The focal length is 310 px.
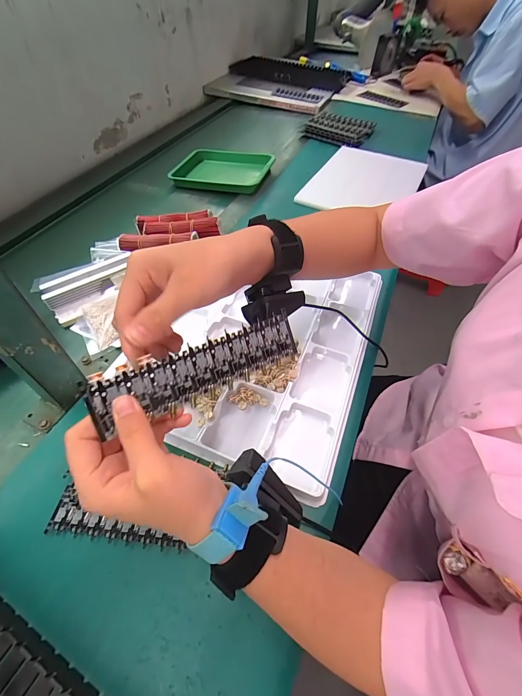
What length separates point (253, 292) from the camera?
11.67 inches

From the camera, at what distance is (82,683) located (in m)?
0.22

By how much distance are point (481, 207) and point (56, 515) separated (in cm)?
45.0

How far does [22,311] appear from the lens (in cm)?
27.0

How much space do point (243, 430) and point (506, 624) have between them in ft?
0.80

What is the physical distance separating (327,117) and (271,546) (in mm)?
1041

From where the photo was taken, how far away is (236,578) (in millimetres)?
201

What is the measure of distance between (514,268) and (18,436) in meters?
0.49

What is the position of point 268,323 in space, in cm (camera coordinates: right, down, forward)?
(0.6, -2.0, 26.0)

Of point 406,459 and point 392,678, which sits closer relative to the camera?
point 392,678

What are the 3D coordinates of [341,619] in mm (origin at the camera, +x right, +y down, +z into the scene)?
(55, 185, 210)

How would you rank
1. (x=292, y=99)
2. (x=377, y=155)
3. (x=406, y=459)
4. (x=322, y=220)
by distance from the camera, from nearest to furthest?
(x=322, y=220)
(x=406, y=459)
(x=377, y=155)
(x=292, y=99)

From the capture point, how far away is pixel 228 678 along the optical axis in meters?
0.23

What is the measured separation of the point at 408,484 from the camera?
39.0cm

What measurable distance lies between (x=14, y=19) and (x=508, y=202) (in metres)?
0.93

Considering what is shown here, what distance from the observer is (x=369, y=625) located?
0.21m

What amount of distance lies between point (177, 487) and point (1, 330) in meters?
0.21

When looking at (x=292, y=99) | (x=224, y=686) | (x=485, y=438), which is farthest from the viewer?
(x=292, y=99)

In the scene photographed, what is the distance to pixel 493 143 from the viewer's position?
1028mm

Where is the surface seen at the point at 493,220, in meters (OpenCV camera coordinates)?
(0.178, -0.098, 0.237)

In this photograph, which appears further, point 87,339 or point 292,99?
point 292,99

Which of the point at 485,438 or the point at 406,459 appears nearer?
the point at 485,438

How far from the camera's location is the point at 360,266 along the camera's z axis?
0.35 metres
